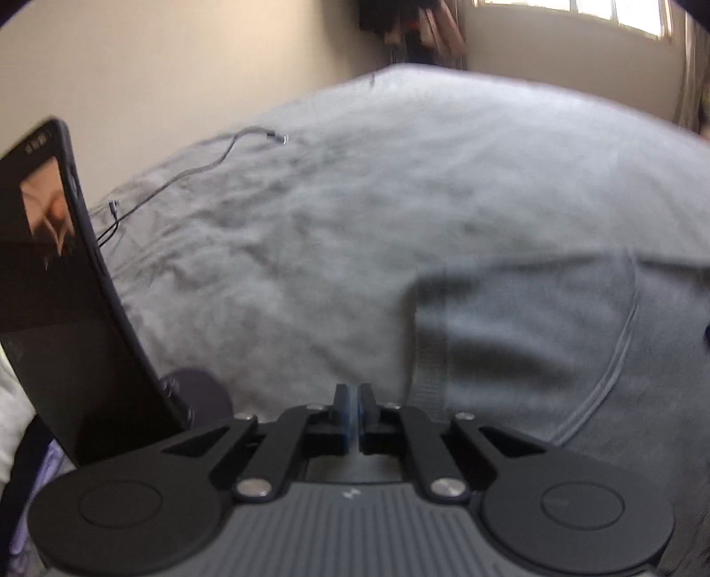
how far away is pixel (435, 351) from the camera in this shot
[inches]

Depth: 7.2 in.

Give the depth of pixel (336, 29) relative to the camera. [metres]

Estimated at 1.427 m.

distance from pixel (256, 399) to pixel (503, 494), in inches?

They're about 6.0 in apart.

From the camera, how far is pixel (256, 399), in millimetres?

180 mm.

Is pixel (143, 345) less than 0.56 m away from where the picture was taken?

Yes

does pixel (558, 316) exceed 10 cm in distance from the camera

Yes

